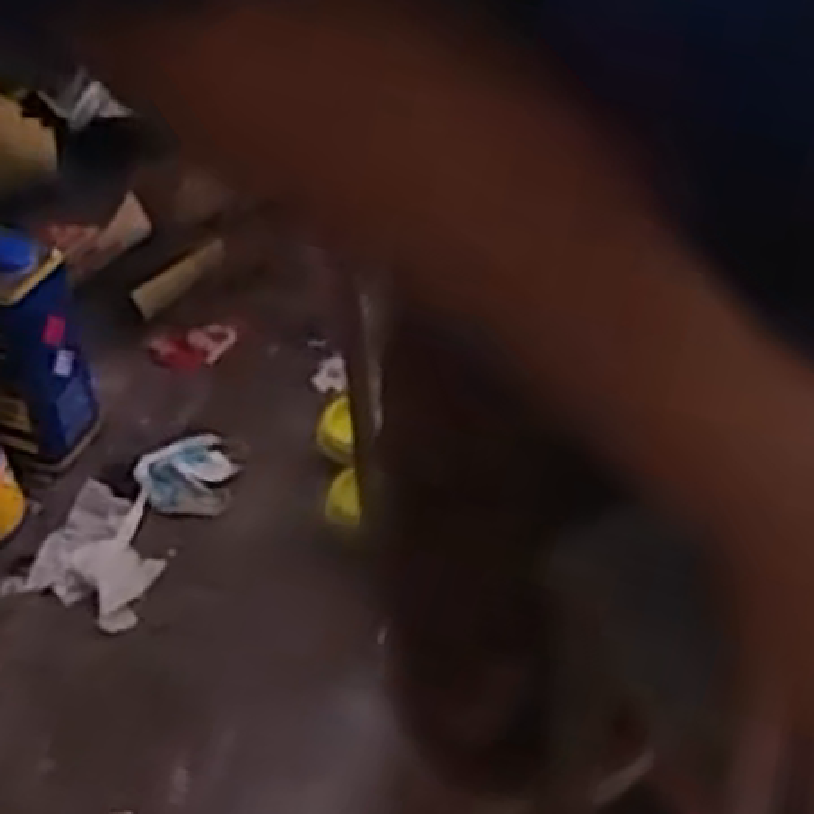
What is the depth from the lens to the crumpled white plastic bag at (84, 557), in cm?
143.6
